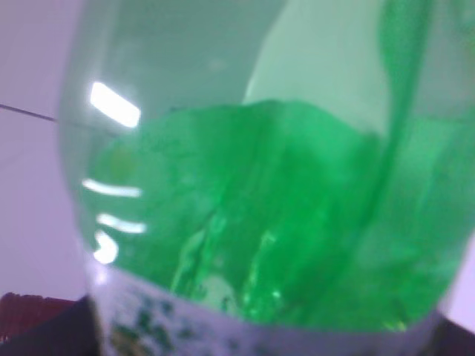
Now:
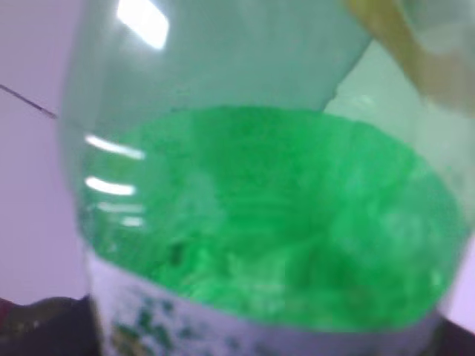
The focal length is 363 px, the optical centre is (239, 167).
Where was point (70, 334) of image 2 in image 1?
on the gripper
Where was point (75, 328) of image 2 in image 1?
on the gripper
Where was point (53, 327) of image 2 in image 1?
on the gripper
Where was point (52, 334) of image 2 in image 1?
on the gripper
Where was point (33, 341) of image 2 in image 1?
on the gripper
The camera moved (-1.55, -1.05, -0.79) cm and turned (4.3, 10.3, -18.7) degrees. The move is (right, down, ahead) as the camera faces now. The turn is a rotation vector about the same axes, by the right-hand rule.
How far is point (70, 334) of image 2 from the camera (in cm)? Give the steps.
In image 1: it moves with the camera, so can't triangulate
Depth by eye ≈ 6.7 cm
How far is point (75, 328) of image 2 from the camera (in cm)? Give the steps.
In image 1: it moves with the camera, so can't triangulate
Depth by eye ≈ 6.9 cm
